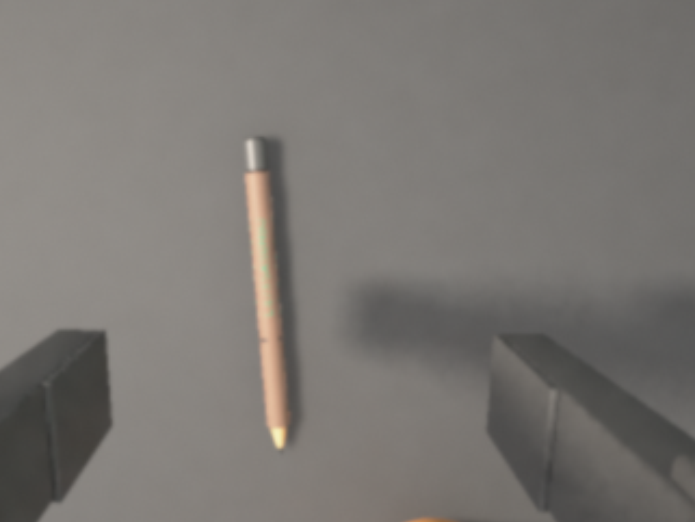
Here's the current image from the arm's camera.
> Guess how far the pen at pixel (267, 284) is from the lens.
7.4 inches
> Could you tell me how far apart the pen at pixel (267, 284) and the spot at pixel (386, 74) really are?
3.3 inches
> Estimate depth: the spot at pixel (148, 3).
6.8 inches
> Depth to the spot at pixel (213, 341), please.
7.8 inches
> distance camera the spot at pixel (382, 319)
8.0 inches
